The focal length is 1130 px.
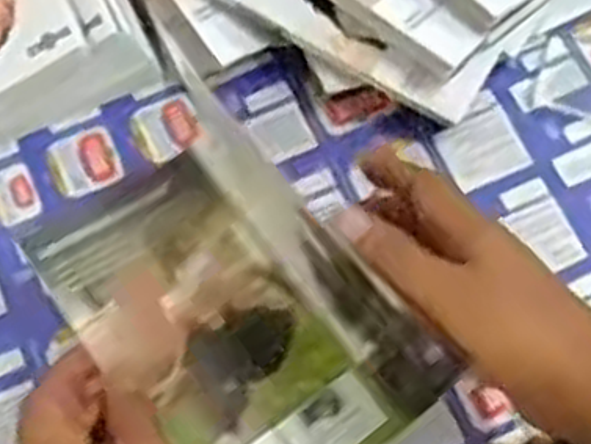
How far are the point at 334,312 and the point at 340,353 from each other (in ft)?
0.065

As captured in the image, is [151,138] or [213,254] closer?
[213,254]

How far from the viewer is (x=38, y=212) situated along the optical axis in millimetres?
612

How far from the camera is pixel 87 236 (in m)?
0.553

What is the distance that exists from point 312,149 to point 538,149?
0.123 m

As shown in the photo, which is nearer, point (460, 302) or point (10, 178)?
point (460, 302)

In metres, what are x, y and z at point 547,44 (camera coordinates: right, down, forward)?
(0.141, -0.099, 0.626)

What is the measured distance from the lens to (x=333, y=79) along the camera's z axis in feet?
2.017

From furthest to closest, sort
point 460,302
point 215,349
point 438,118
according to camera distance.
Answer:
point 438,118 → point 215,349 → point 460,302

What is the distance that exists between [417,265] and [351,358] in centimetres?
9.2

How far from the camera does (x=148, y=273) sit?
1.804 feet

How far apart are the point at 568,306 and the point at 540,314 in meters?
0.016

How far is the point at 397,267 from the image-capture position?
0.466 metres

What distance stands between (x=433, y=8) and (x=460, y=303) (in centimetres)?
19.7

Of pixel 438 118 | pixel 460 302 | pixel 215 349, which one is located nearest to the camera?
pixel 460 302

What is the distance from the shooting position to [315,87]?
623 millimetres

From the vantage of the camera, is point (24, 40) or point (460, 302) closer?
point (460, 302)

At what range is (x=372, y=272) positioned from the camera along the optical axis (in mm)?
465

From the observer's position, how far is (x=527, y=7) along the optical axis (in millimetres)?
622

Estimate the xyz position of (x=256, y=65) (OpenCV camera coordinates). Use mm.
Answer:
(-21, -86, 623)

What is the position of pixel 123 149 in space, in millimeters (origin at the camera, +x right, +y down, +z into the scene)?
(-94, -40, 623)

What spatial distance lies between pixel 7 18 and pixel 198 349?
20.3 cm

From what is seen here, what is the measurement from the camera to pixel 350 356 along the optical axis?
0.543 metres
